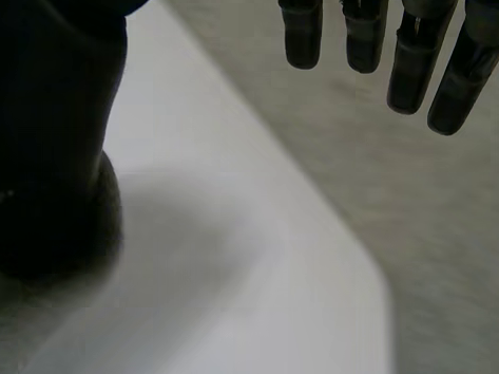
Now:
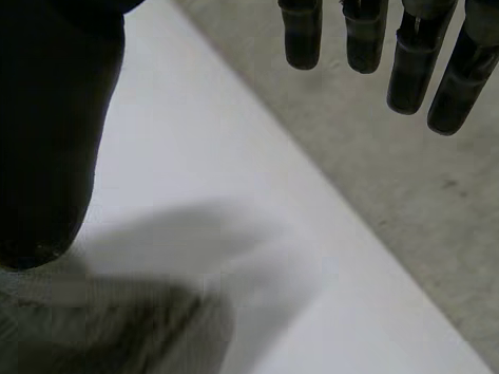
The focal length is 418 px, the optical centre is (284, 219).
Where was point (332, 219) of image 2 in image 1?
[228, 115]
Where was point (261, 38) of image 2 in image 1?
out of view
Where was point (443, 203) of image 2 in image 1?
[334, 104]
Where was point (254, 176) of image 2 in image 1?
[145, 66]
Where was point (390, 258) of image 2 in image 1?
[285, 155]
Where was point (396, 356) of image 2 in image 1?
[278, 233]
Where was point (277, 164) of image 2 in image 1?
[172, 56]
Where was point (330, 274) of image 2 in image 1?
[221, 162]
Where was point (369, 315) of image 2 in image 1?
[257, 199]
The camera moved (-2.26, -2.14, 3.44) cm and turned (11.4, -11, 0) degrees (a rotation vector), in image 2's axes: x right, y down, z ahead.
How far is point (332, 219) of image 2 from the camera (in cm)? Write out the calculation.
In image 1: (228, 115)
Lens distortion: small
Corrected for the turn = (228, 115) rotated by (-11.4, 11, 0) degrees = (309, 201)
Disparity in x = 309 - 332 = -23 px
Pixels from centre = 309 - 284 = 25 px
Depth = (focal length * move right - pixels from centre * move ahead) / disparity = (418 * (-2.26) - 25 * 3.44) / (-23) = (-944.68 - 86) / (-23) = -1030.68 / (-23) = 44.8 cm
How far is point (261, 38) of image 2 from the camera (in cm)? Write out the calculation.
In image 1: out of view, so can't triangulate
Estimated depth ~ 53.1 cm
